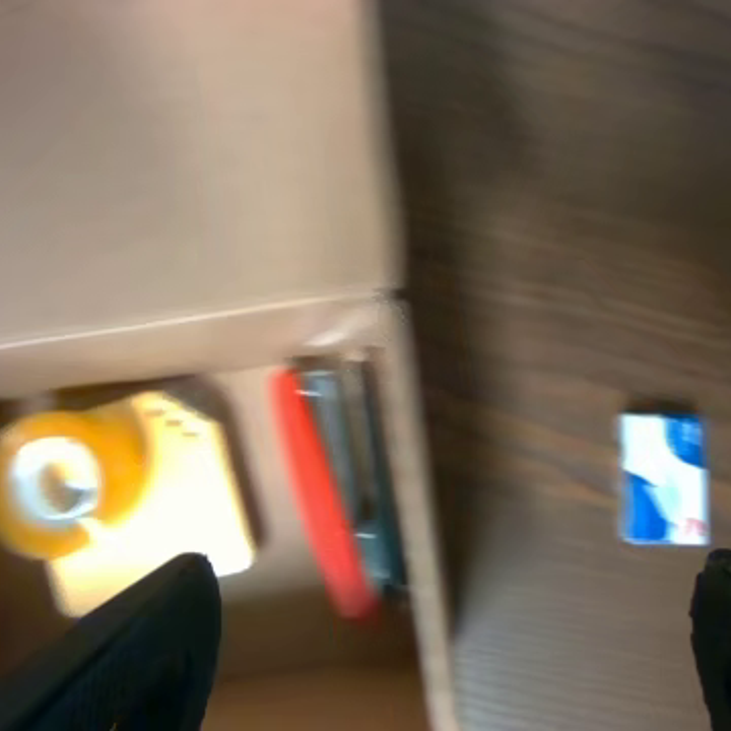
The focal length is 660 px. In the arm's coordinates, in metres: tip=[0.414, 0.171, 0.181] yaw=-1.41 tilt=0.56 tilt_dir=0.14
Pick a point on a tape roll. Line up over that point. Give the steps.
Tape roll: at (63, 474)
Going straight down, the gripper lands at: (443, 504)
Offset right in the image ≈ -0.149 m
Offset up in the image ≈ 0.013 m
Image right, in the arm's axes = (cos(yaw), sin(yaw)) = (cos(-1.41), sin(-1.41)) = (0.160, -0.987)
Image up, in the arm's axes = (-sin(yaw), cos(yaw)) = (0.987, 0.160)
Move = offset right · image right + offset up · image up = -0.149 · (0.160, -0.987) + 0.013 · (0.987, 0.160) = (-0.011, 0.149) m
Target = tip + move = (0.414, 0.171) + (-0.011, 0.149) = (0.403, 0.320) m
Distance to move = √((-0.011)² + 0.149²) = 0.149 m
Lined up already (within 0.02 m)? 0.149 ≥ 0.02, so no
